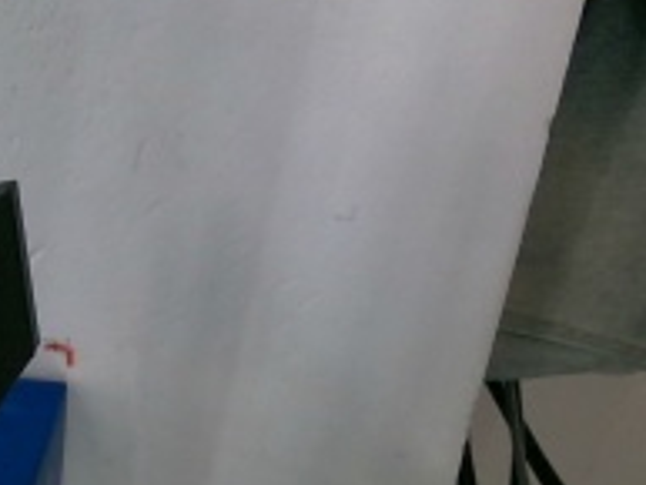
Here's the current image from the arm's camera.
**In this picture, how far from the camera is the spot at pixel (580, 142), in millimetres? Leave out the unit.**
338

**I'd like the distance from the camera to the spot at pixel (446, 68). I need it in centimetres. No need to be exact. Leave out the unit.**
22

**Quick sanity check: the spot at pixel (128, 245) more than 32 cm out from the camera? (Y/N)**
N

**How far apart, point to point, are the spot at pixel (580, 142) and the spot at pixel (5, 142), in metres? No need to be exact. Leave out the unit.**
0.25

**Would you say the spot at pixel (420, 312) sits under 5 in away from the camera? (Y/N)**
N

